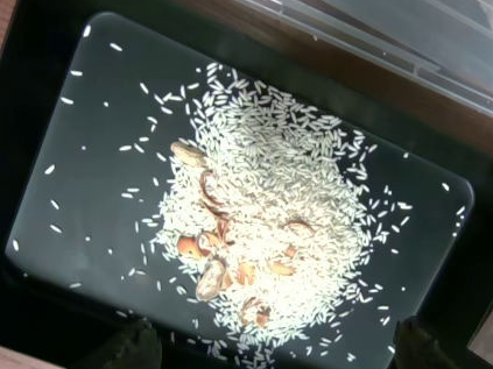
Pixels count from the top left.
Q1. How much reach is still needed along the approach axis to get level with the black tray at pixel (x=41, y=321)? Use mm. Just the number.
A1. 90

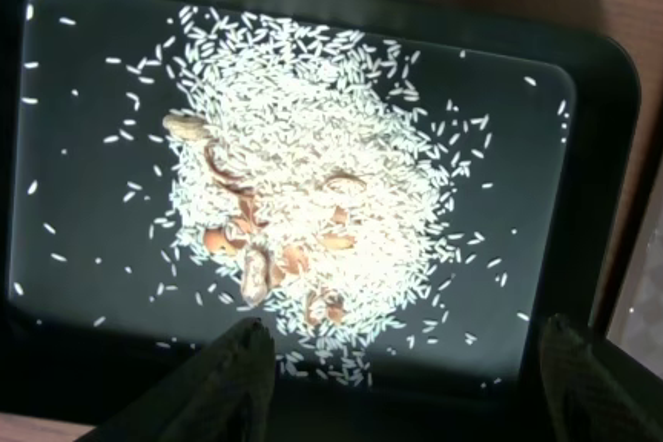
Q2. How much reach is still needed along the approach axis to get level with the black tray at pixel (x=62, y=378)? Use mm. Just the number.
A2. 85

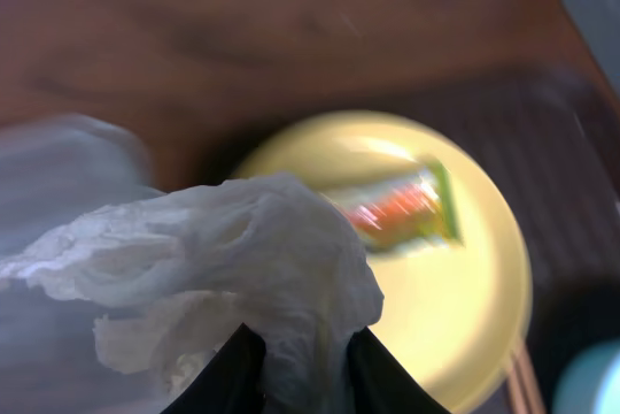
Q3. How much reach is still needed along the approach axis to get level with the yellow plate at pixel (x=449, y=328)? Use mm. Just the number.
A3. 103

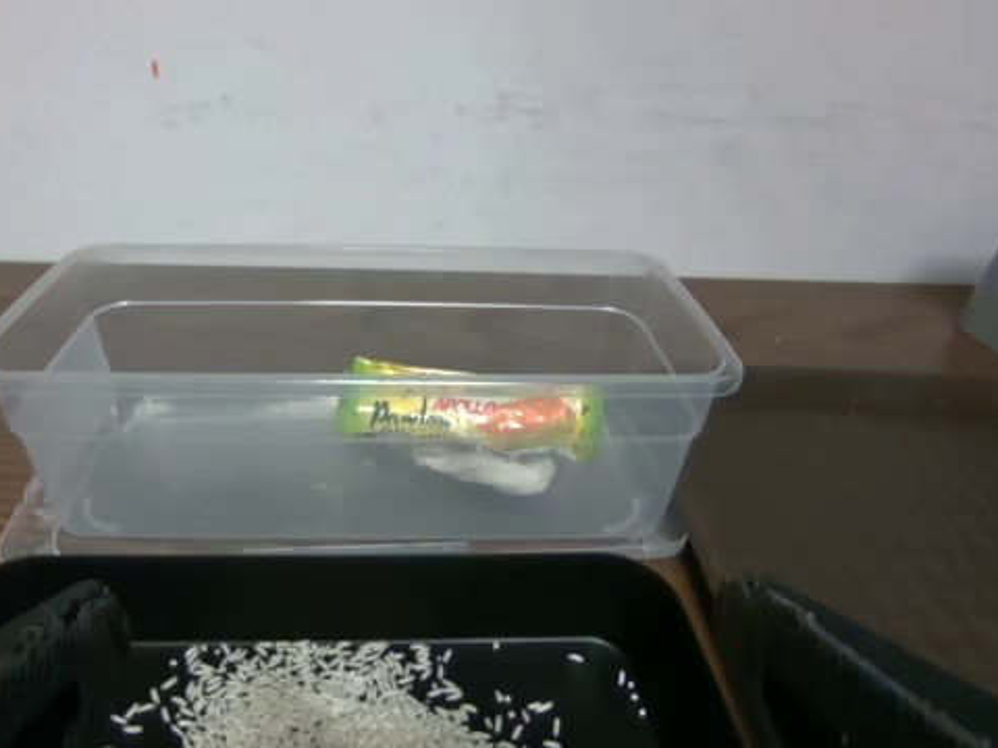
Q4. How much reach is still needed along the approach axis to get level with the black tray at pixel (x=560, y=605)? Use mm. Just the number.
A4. 138

